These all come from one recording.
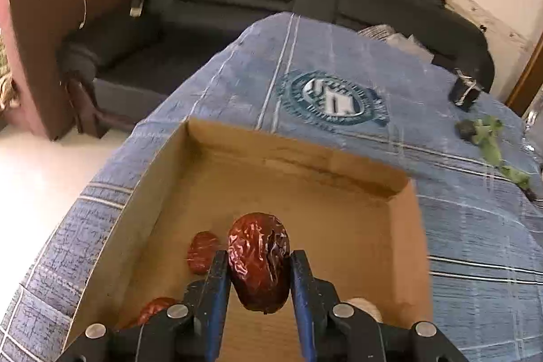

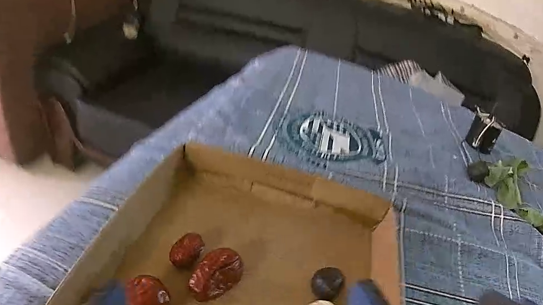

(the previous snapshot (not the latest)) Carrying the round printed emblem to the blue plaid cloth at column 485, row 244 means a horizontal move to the right in the frame.
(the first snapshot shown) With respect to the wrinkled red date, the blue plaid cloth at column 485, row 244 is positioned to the right in the frame.
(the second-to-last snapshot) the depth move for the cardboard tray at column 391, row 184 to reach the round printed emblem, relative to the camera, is farther
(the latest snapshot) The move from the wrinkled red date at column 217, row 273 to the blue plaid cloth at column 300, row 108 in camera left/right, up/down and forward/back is 10.5 centimeters right, 17.5 centimeters up and 25.9 centimeters forward.
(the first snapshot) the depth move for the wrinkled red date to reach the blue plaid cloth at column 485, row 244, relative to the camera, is farther
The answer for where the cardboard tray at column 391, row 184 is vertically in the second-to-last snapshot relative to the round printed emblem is down.
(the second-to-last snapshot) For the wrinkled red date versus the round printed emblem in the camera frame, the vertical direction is down.
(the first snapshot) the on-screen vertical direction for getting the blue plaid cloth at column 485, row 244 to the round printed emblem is up
